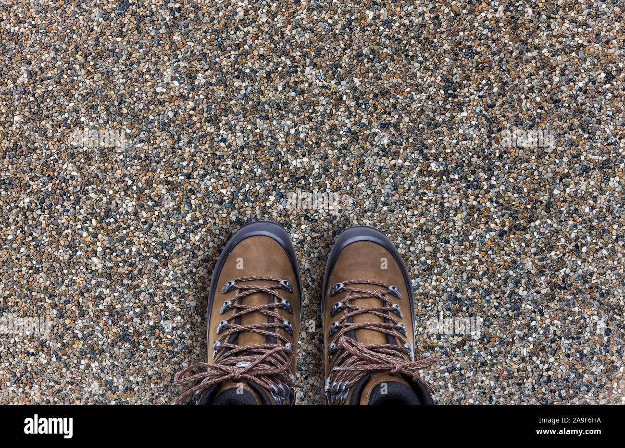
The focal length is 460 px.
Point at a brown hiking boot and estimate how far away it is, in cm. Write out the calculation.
Position in the image: (250, 322)
Edge pixels: (235, 404), (269, 222)
Apparent size = √((269 - 235)² + (404 - 222)²) = 185 px
Real size ≈ 21.9 cm
Depth = focal length × real size / apparent size = 460 × 21.9 / 185 = 54.5 cm
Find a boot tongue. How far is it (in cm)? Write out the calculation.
Position in the image: (387, 391)
Edge pixels: (354, 391), (416, 394)
Apparent size = √((416 - 354)² + (394 - 391)²) = 62 px
Real size ≈ 6.5 cm
Depth = focal length × real size / apparent size = 460 × 6.5 / 62 = 48.2 cm
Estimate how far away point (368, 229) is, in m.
0.553
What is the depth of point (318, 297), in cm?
57.1
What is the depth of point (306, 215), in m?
0.558
